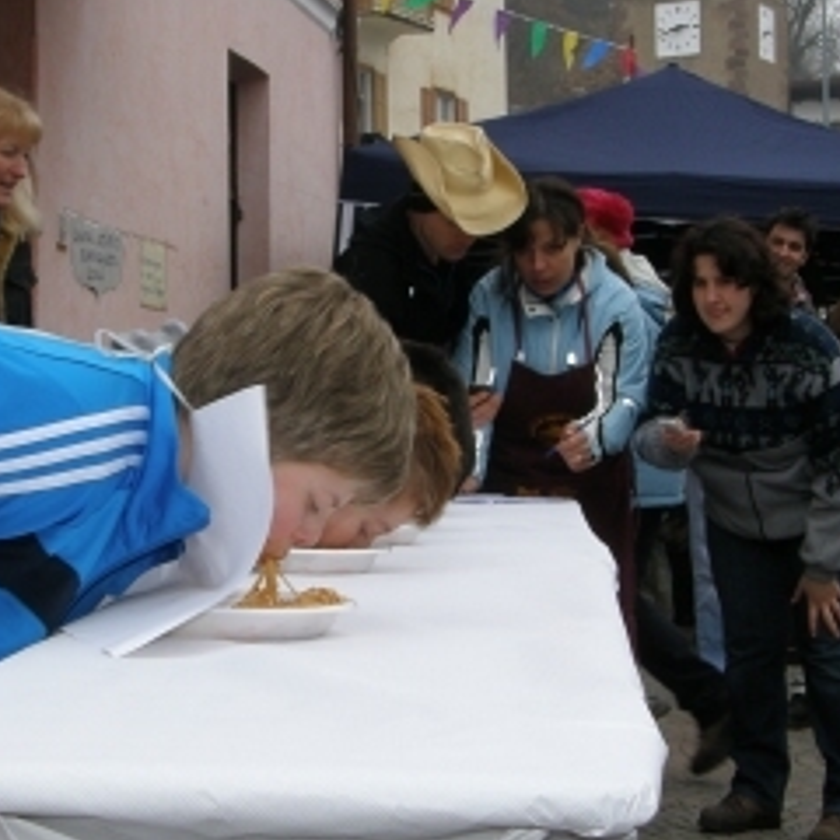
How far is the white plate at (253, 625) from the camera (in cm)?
241.0
